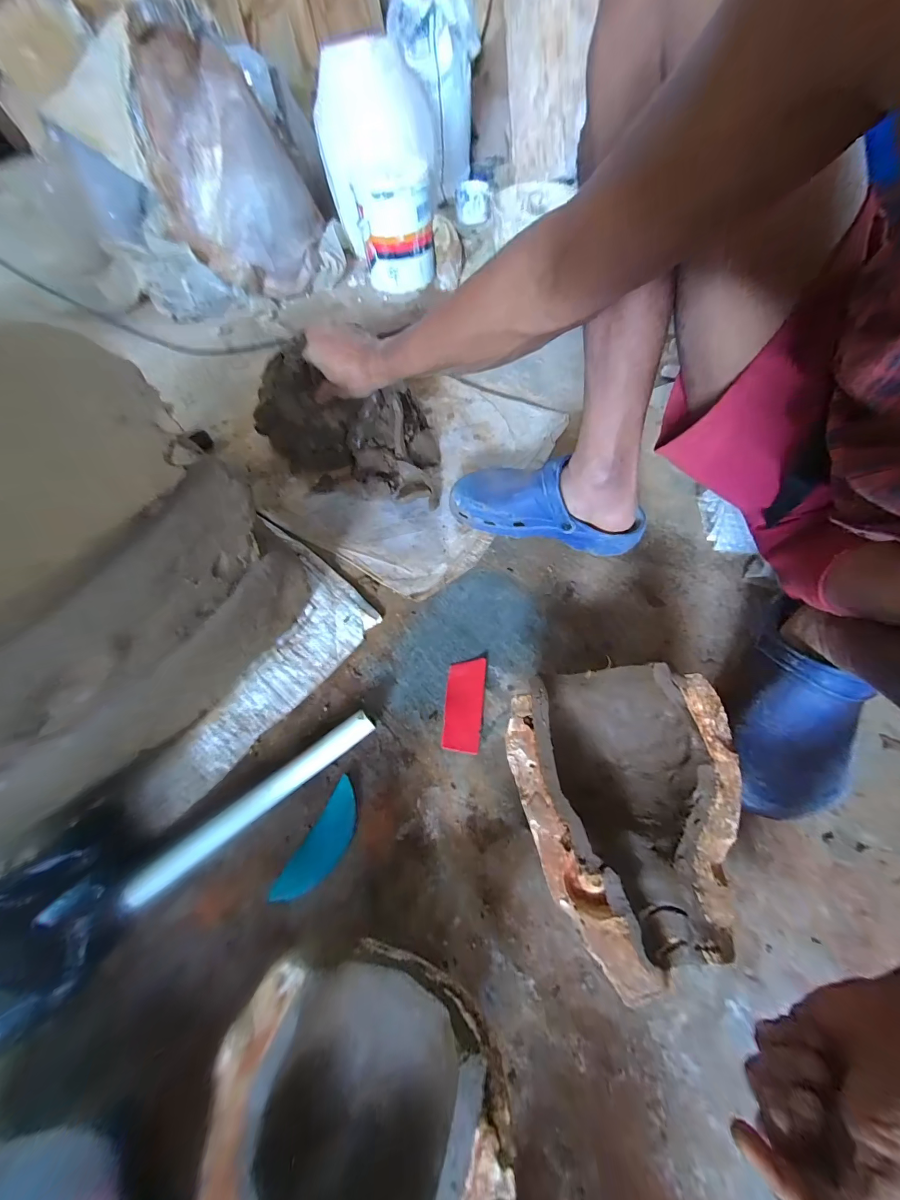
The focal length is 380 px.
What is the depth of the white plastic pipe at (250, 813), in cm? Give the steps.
Endpoints: (118, 910), (367, 715)
True span: about 33.2 cm
Span in pixels = sqrt((367 - 118)^2 + (910 - 715)^2) = 316 px
Depth = focal length * true span / span in pixels = 380 * 33.2 / 316 = 39.9 cm
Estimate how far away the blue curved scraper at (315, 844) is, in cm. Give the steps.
Endpoints: (351, 780), (271, 902)
True span: about 14.8 cm
Span in pixels = sqrt((351 - 271)^2 + (902 - 780)^2) = 146 px
Depth = focal length * true span / span in pixels = 380 * 14.8 / 146 = 38.5 cm
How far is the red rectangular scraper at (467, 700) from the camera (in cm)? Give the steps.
Endpoints: (468, 660), (461, 753)
True span: about 11.1 cm
Span in pixels = sqrt((468 - 461)^2 + (753 - 660)^2) = 93 px
Depth = focal length * true span / span in pixels = 380 * 11.1 / 93 = 45.4 cm
